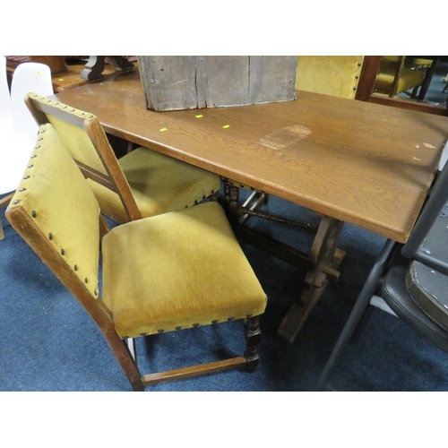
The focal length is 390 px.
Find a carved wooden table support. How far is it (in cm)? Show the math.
Position in the image: (315, 276)
Endpoints: (288, 341), (339, 220)
Size in the image = sqrt((339 - 288)^2 + (341 - 220)^2) = 131 px
True size ≈ 46.7 cm
Distance from the camera = focal length * true size / size in the image = 390 * 46.7 / 131 = 139.0 cm
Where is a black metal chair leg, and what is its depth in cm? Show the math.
Position in the image: (357, 311)
Endpoints: (317, 390), (392, 241)
Size in the image = sqrt((392 - 317)^2 + (390 - 241)^2) = 167 px
True size ≈ 39.1 cm
Distance from the camera = focal length * true size / size in the image = 390 * 39.1 / 167 = 91.3 cm
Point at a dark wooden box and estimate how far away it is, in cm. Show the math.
Position in the image: (217, 81)
Endpoints: (142, 82), (294, 79)
Size in the image = sqrt((294 - 142)^2 + (82 - 79)^2) = 152 px
True size ≈ 48.6 cm
Distance from the camera = focal length * true size / size in the image = 390 * 48.6 / 152 = 124.7 cm
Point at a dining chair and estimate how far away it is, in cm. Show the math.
Position in the image: (136, 263)
Endpoints: (20, 185), (258, 344)
Size in the image = sqrt((258 - 20)^2 + (344 - 185)^2) = 286 px
True size ≈ 73.8 cm
Distance from the camera = focal length * true size / size in the image = 390 * 73.8 / 286 = 100.6 cm
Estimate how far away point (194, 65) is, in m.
1.22
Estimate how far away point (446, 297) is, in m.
0.80
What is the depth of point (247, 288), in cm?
101.8
